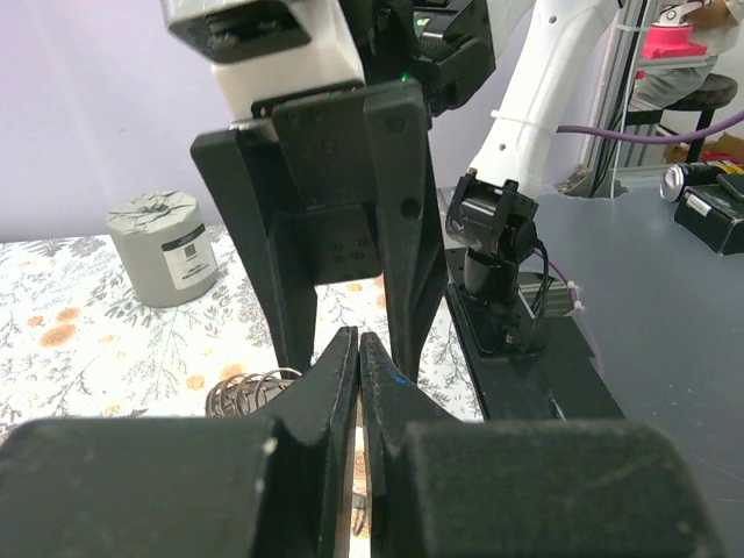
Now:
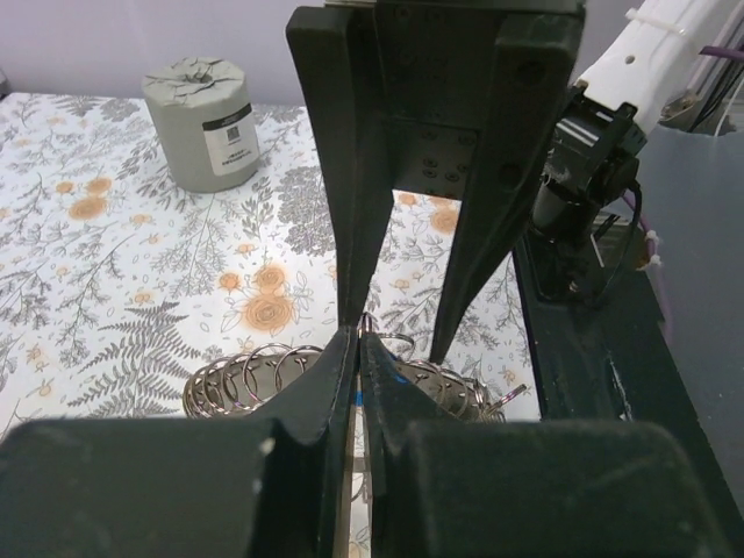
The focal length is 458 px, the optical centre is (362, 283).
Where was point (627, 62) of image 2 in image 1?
[500, 149]
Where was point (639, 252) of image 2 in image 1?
[563, 301]
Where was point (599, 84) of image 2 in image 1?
[485, 169]
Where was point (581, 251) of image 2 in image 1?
[513, 308]
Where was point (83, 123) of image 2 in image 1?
[52, 262]
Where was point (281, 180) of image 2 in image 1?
[239, 287]
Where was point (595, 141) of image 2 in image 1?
[494, 211]
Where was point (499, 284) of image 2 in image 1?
[443, 347]
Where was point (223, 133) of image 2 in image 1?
[181, 251]
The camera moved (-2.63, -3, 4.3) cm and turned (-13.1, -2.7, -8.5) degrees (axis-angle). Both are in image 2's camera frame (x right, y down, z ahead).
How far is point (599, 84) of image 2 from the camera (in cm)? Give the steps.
In image 1: (485, 169)
Lens distortion: small
Corrected for the turn = (485, 169) rotated by (13.1, 2.7, 8.5) degrees = (546, 71)
Parallax in x = 546 - 599 = -53 px
Pixels from centre = 546 - 362 = 184 px
Depth = (focal length · move right - pixels from centre · move ahead) / parallax = (458 · (-2.63) - 184 · 4.3) / (-53) = (-1204.54 - 791.2) / (-53) = -1995.74 / (-53) = 37.7 cm
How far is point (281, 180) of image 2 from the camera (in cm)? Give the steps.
In image 1: (239, 287)
Lens distortion: small
Corrected for the turn = (239, 287) rotated by (13.1, 2.7, 8.5) degrees = (267, 164)
Parallax in y = 164 - 180 = -16 px
Pixels from centre = 164 - 283 = -119 px
Depth = (focal length · move down - pixels from centre · move ahead) / parallax = (458 · (-3) - (-119) · 4.3) / (-16) = (-1374 - (-511.7)) / (-16) = -862.3 / (-16) = 53.9 cm
